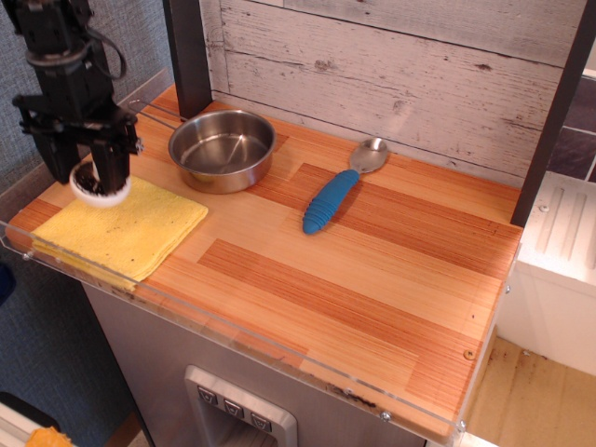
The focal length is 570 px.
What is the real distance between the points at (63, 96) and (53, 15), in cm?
5.7
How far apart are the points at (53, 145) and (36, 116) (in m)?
0.024
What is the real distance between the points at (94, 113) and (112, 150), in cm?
2.9
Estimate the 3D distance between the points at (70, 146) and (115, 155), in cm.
5.8
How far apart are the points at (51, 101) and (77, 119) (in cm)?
2.1
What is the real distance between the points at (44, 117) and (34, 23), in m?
0.083
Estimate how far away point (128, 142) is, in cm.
41.5
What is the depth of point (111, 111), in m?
0.413
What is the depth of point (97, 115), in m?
0.408
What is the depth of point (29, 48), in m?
0.375
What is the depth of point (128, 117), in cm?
40.6
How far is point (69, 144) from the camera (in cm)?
45.3
